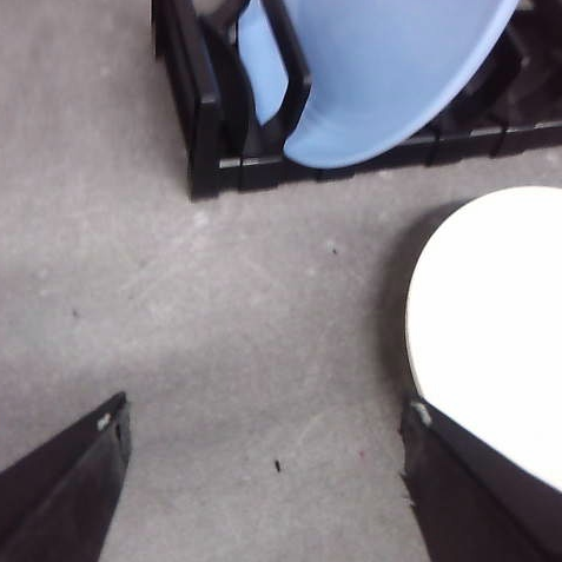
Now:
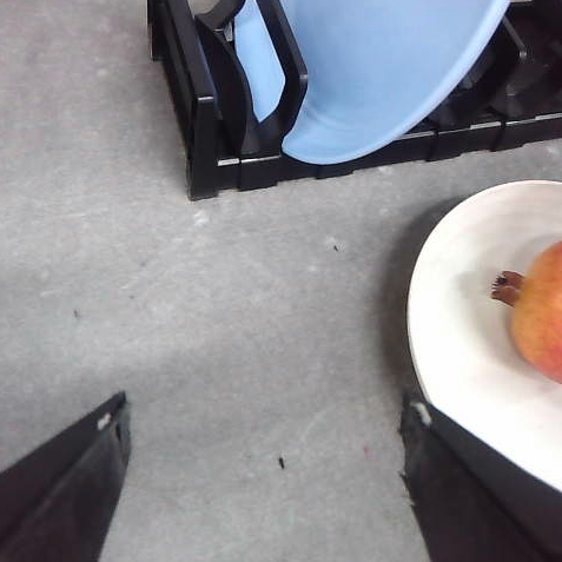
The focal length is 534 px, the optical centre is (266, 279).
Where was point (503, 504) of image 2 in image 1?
on the gripper
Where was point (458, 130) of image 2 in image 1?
[459, 136]
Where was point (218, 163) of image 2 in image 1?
[219, 164]
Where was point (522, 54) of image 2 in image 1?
[524, 61]
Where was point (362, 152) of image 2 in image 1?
[364, 157]
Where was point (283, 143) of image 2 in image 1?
[284, 145]
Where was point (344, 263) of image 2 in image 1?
[343, 267]
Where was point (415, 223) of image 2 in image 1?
[414, 228]
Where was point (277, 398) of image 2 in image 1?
[274, 401]
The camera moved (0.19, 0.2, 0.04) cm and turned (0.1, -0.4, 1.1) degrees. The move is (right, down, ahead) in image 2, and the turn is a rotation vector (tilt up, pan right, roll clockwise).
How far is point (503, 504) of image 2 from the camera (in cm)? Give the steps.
Match in image 1: it moves with the camera, so can't triangulate
Depth ≈ 8.1 cm
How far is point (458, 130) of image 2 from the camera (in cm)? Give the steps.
Match in image 1: (459, 136)
Lens distortion: small
With the camera's turn undone = (459, 136) rotated by (-0.1, 0.4, -1.1) degrees = (460, 133)
Parallax in y = 133 - 130 = 3 px, too small to triangulate
Depth ≈ 34.2 cm
